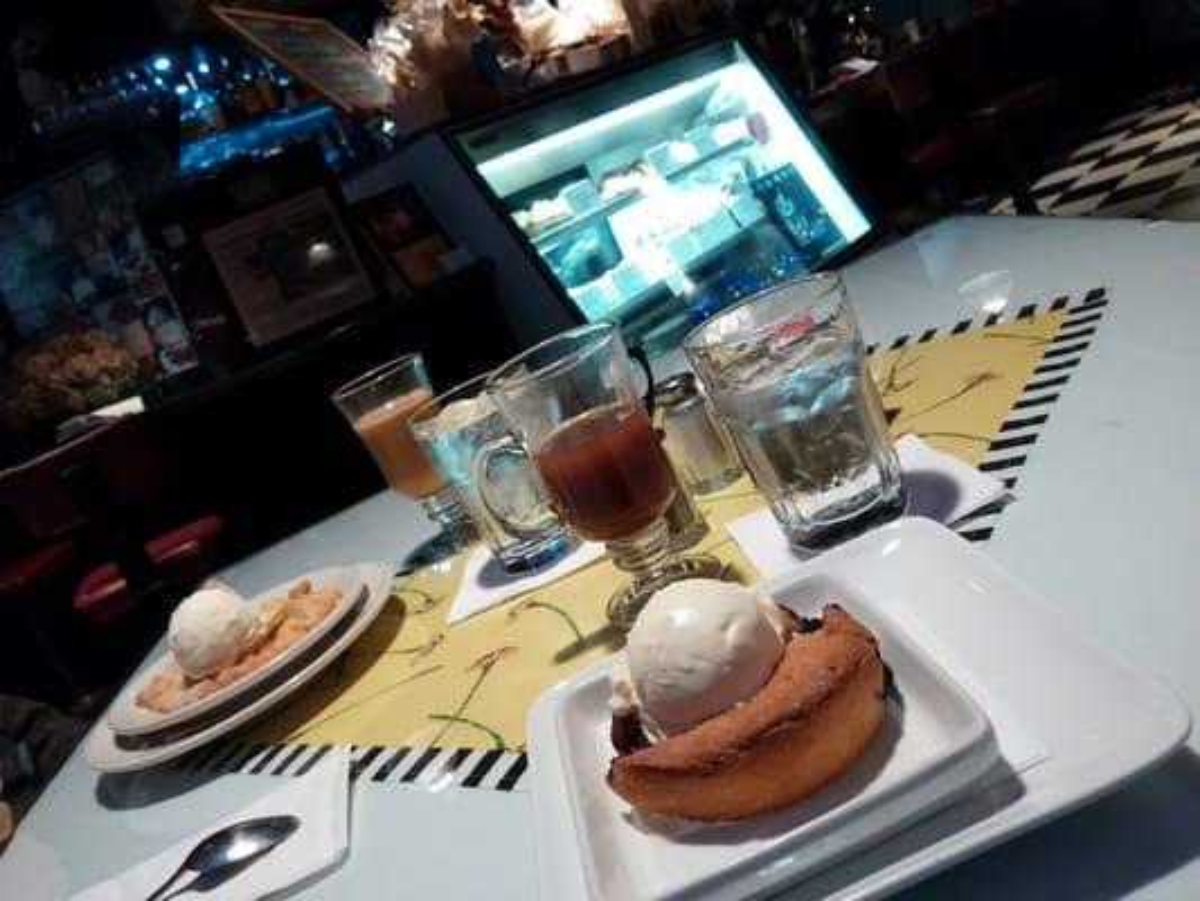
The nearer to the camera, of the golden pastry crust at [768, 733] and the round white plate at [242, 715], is the golden pastry crust.
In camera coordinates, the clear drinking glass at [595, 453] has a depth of 0.793m.
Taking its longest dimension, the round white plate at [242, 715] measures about 0.207m.
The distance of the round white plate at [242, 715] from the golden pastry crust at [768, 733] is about 0.395m.
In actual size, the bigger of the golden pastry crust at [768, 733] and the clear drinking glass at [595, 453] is the clear drinking glass.
